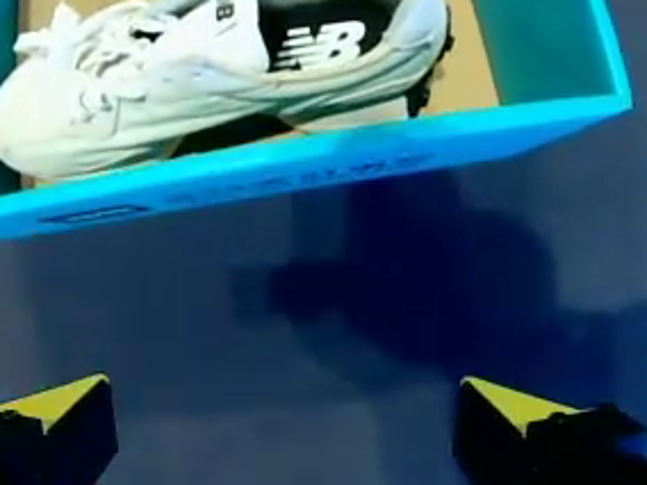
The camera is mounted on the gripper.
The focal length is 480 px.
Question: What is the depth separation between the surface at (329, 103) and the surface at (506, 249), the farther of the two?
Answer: 3.2 in.

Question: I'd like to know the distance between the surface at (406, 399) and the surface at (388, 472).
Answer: 2.3 in.

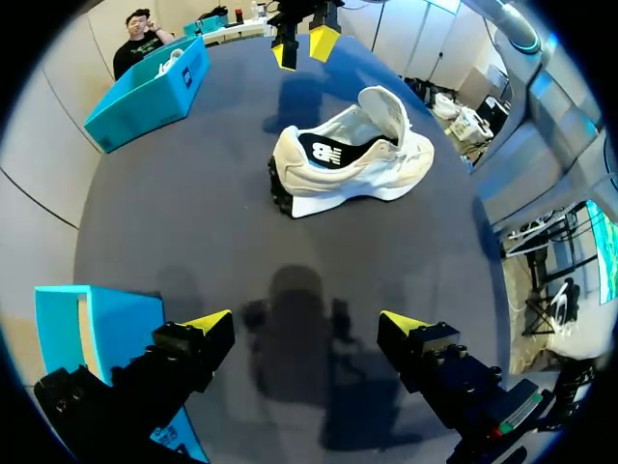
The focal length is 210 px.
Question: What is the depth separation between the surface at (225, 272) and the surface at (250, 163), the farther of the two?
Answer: 2.4 in.

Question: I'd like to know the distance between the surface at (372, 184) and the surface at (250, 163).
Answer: 7.9 in.

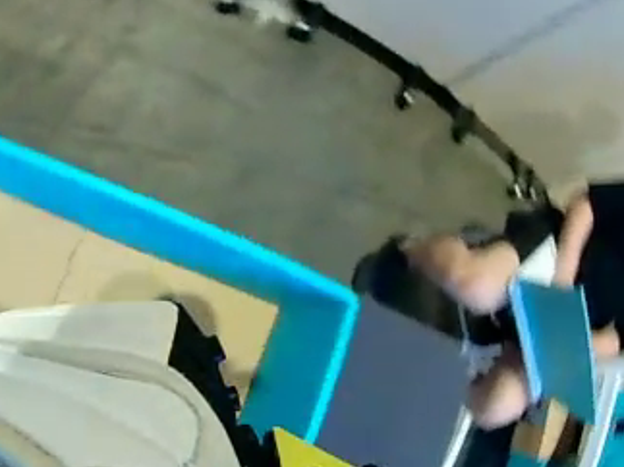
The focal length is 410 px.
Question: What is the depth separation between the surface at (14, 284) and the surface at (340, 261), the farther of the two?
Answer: 43.7 in.

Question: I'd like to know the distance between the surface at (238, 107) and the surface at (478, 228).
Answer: 46.7 in.

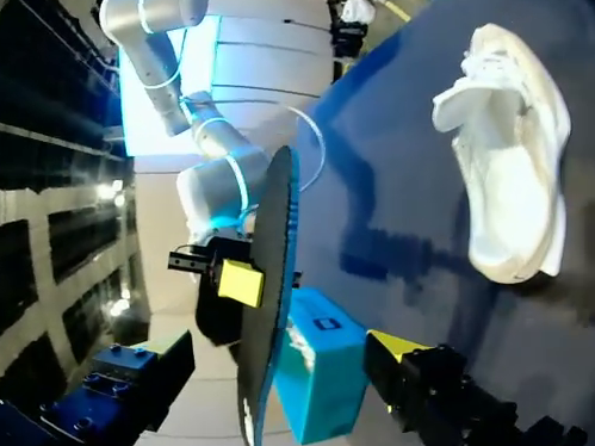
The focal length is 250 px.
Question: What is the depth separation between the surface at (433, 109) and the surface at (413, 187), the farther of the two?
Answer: 2.4 in.

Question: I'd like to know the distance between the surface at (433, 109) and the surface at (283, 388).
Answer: 32.0 in.

